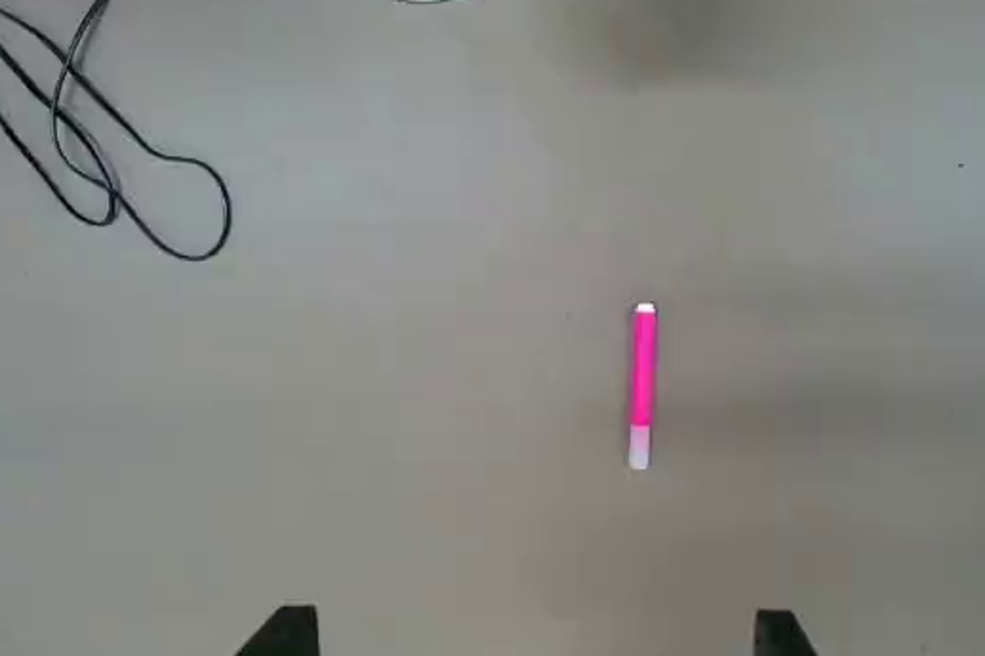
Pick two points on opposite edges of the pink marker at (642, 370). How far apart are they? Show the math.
True size ~ 13.3 cm
Edge pixels: (638, 470), (646, 304)
Size in pixels = sqrt((646 - 638)**2 + (470 - 304)**2) = 166 px
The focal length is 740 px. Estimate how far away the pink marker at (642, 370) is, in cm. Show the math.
Depth = focal length * true size / size in pixels = 740 * 13.3 / 166 = 59.3 cm
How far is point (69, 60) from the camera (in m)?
0.542
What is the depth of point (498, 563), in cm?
62.5
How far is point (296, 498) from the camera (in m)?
0.613
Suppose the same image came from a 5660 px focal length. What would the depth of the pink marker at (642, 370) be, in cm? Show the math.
Depth = focal length * true size / size in pixels = 5660 * 13.3 / 166 = 453.5 cm
